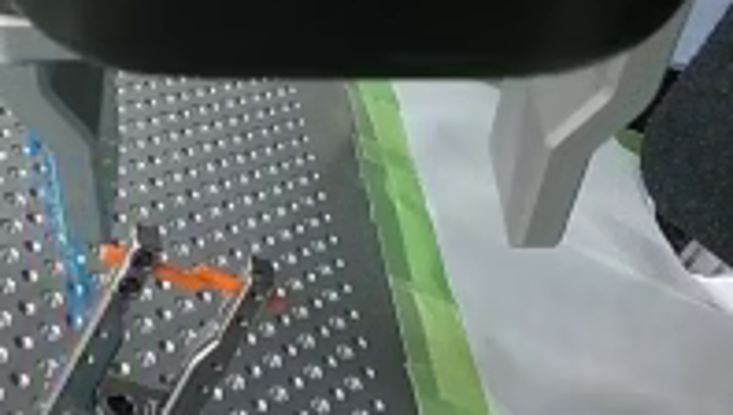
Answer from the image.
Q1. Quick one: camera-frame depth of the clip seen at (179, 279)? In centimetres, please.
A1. roughly 22.7 centimetres

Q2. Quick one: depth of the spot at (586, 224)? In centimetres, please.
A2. roughly 83.3 centimetres

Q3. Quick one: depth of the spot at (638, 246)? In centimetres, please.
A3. roughly 86.9 centimetres

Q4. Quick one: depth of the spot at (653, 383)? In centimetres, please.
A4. roughly 67.3 centimetres

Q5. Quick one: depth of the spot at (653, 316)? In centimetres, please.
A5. roughly 76.7 centimetres

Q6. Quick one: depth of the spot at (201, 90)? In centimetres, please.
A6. roughly 65.9 centimetres

